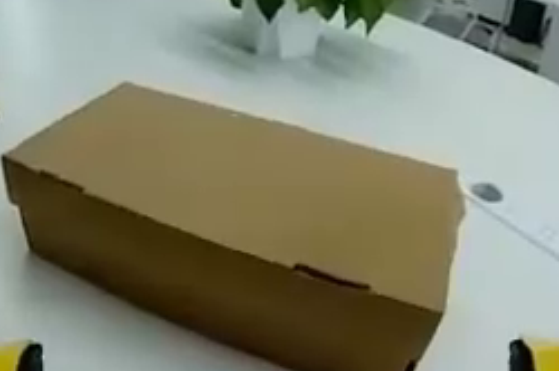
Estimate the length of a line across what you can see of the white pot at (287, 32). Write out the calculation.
Physical span ≈ 13.7 cm
Opposite edges: (244, 24), (323, 24)
Apparent span = 323 − 244 = 79 px
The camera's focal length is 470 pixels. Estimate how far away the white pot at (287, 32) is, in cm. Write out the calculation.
Distance = focal length × physical span ÷ apparent span = 470 × 13.7 ÷ 79 = 81.5 cm
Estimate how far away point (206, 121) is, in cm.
36.3
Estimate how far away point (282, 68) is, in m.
0.763
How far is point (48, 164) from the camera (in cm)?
28.6
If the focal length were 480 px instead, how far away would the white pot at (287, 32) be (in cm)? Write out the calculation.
Distance = focal length × physical span ÷ apparent span = 480 × 13.7 ÷ 79 = 83.2 cm
